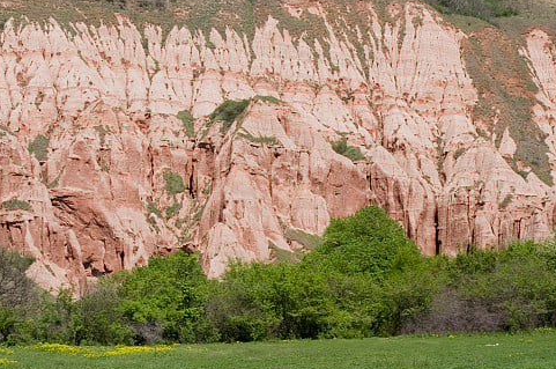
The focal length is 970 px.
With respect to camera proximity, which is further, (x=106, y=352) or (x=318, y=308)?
(x=318, y=308)

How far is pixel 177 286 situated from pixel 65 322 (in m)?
6.70

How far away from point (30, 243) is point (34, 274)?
5259 mm

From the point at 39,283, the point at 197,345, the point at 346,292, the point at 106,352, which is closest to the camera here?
the point at 106,352

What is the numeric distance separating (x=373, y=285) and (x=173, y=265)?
13410 mm

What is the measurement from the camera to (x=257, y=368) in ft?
103

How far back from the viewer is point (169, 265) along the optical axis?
54606 mm

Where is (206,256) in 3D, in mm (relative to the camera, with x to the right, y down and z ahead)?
(-5794, 5785, 78026)

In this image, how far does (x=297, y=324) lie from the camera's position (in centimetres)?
5218

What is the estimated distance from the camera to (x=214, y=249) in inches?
3048

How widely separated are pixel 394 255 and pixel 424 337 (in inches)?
956

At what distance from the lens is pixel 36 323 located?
45.9 metres

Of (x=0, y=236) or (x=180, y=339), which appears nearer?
(x=180, y=339)

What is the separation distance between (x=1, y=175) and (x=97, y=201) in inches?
318

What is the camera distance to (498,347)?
1521 inches

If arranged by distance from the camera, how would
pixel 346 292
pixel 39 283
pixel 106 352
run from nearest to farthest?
pixel 106 352
pixel 346 292
pixel 39 283

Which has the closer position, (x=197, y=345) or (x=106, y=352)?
(x=106, y=352)

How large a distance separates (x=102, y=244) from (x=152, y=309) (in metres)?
30.4

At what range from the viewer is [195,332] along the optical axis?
164 ft

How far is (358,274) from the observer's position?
6774cm

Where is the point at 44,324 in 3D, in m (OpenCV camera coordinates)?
(-11.26, 6.76, 46.28)

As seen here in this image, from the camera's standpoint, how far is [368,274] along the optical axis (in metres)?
68.7

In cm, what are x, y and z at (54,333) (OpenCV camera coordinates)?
(-1074, 719, 4624)
